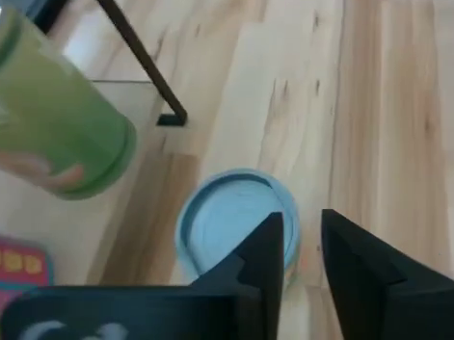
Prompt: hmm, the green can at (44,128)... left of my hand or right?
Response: left

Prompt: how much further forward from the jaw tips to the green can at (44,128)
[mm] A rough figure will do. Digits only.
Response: 42

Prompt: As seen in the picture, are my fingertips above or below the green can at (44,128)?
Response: below

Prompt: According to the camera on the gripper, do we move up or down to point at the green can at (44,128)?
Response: up

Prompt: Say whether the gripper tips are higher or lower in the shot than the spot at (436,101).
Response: lower

